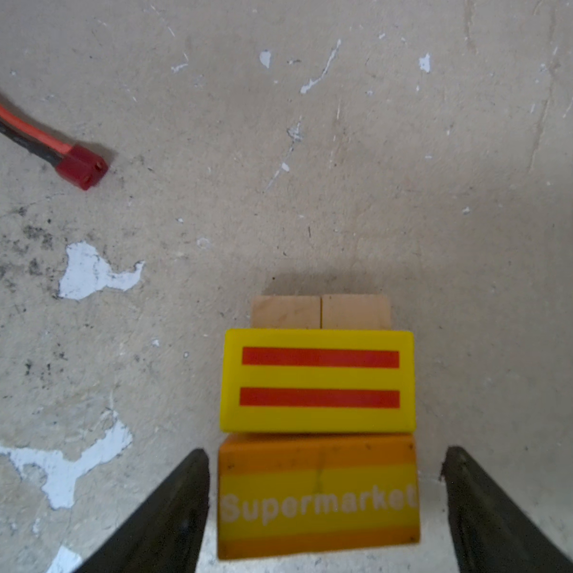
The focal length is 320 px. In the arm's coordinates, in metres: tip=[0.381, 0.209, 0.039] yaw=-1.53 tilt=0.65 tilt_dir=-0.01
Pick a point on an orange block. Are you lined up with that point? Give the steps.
Orange block: pixel (317, 500)
Going straight down, the gripper lands at: (322, 468)
Error right in the image ≈ -0.001 m
Error up in the image ≈ -0.005 m
Image right, in the arm's axes = (cos(yaw), sin(yaw)) = (cos(-1.53), sin(-1.53)) = (0.041, -0.999)
Image up, in the arm's axes = (-sin(yaw), cos(yaw)) = (0.999, 0.041)
Move = error right × image right + error up × image up = -0.001 × (0.041, -0.999) + (-0.005) × (0.999, 0.041) = (-0.005, 0.001) m
Goal = tip + move = (0.381, 0.209) + (-0.005, 0.001) = (0.376, 0.210) m
Length of the move = √((-0.005)² + 0.001²) = 0.005 m
Lined up (within 0.02 m)? 0.005 < 0.02, so yes
